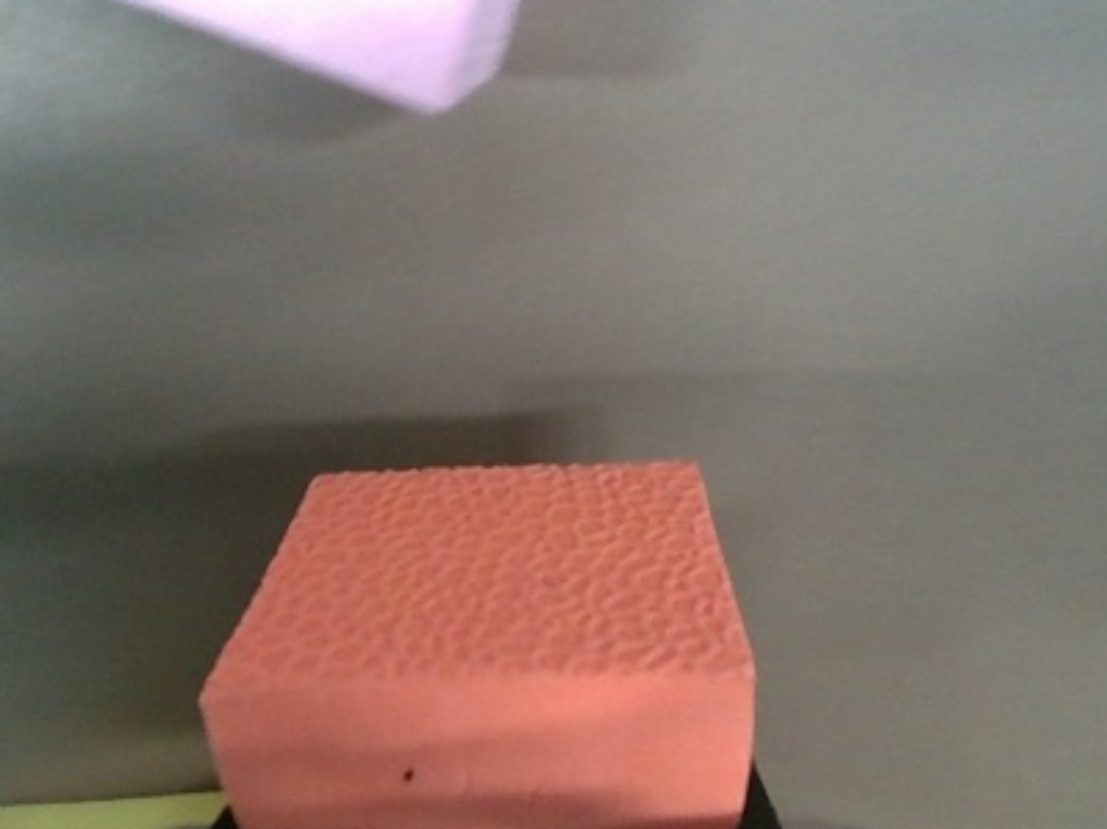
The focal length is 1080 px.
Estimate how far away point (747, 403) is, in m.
0.216
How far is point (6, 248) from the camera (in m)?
0.207
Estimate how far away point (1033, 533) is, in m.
0.224
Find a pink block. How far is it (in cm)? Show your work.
Location: (481, 691)
Edge pixels: (212, 744), (750, 744)
Apparent size = 750 - 212 = 538 px
Physical size: about 5.8 cm
Depth = focal length * physical size / apparent size = 1080 * 5.8 / 538 = 11.6 cm
